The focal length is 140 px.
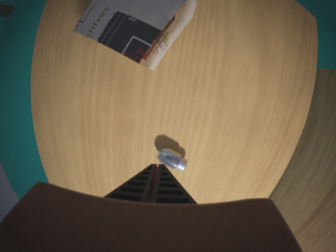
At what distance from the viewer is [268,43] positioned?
0.132 metres

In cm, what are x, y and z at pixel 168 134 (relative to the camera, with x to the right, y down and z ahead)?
(0.1, 1.1, 18.1)

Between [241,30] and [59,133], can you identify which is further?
[59,133]

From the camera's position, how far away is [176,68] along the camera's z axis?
0.155m

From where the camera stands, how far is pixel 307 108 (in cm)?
15.3

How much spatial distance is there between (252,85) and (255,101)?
0.91 inches

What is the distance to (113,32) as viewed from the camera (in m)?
0.083

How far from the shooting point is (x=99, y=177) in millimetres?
214

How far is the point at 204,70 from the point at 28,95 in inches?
82.67

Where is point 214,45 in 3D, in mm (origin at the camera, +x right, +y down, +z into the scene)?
(55, -98, 143)

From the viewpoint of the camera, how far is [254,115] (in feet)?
0.546

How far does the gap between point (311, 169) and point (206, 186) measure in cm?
45.1

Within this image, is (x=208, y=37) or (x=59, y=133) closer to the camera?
(x=208, y=37)

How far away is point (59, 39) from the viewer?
0.142 m

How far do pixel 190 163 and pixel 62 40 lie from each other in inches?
10.83

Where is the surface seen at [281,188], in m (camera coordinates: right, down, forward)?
(0.484, 0.263, 0.414)

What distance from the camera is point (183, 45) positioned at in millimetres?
145

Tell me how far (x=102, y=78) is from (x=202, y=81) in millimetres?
127

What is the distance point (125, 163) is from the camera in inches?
7.86

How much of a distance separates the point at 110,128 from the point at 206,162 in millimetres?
144
